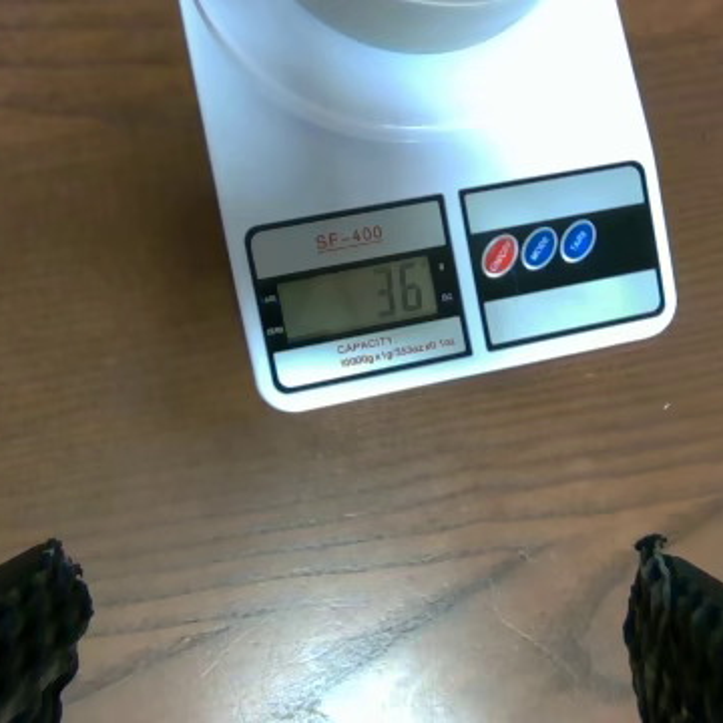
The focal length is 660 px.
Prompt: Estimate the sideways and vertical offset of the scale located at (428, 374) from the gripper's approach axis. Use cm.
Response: right: 2.3 cm and down: 2.8 cm

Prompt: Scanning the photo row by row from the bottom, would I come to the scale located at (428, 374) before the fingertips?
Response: no

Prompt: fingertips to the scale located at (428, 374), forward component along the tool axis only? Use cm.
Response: 12.6 cm

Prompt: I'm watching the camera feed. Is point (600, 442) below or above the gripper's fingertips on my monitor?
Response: above

